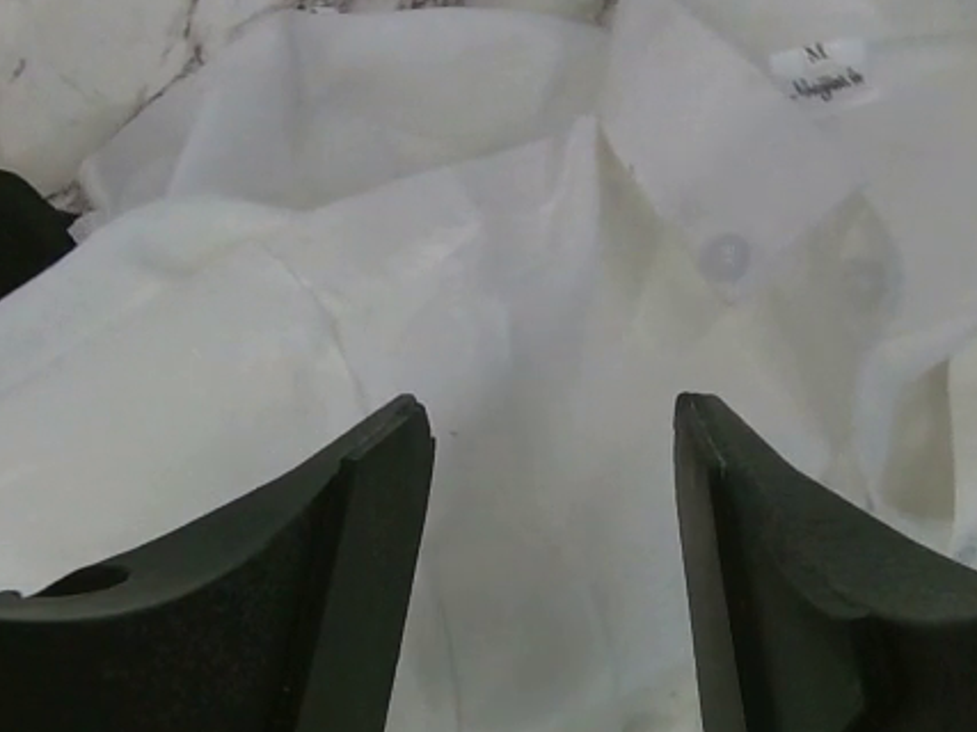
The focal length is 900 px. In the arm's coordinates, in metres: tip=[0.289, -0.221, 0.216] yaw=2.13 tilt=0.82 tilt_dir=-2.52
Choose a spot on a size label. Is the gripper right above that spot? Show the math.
Size label: pixel (827, 72)
Spot straight below the gripper: (579, 365)
Gap right in the image ~ 0.073 m
Gap up in the image ~ 0.084 m
Image right, in the arm's axes = (cos(yaw), sin(yaw)) = (cos(2.13), sin(2.13)) = (-0.531, 0.848)
Image up, in the arm's axes = (-sin(yaw), cos(yaw)) = (-0.848, -0.531)
Move = gap right * image right + gap up * image up = 0.073 * (-0.531, 0.848) + 0.084 * (-0.848, -0.531) = (-0.110, 0.017) m
Target = tip + move = (0.289, -0.221) + (-0.110, 0.017) = (0.179, -0.204) m
Distance to move = sqrt((-0.110)**2 + 0.017**2) = 0.111 m
Lined up (within 0.02 m)? 0.111 >= 0.02, so no
